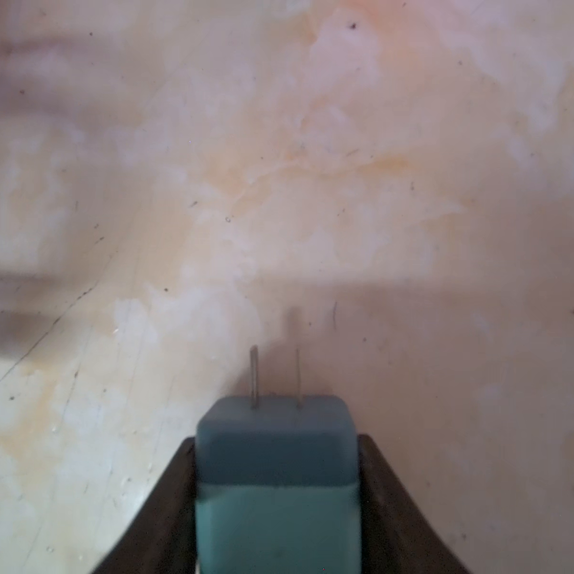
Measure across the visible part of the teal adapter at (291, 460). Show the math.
True size ≈ 4.0 cm
Endpoints: (195, 460), (358, 460)
Apparent size = 358 - 195 = 163 px
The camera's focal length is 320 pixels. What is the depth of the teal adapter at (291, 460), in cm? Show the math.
Depth = focal length * true size / apparent size = 320 * 4.0 / 163 = 7.9 cm
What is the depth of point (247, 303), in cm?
11.3
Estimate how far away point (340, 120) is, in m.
0.114
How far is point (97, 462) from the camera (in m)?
0.116
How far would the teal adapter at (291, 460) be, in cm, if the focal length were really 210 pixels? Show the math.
Depth = focal length * true size / apparent size = 210 * 4.0 / 163 = 5.2 cm
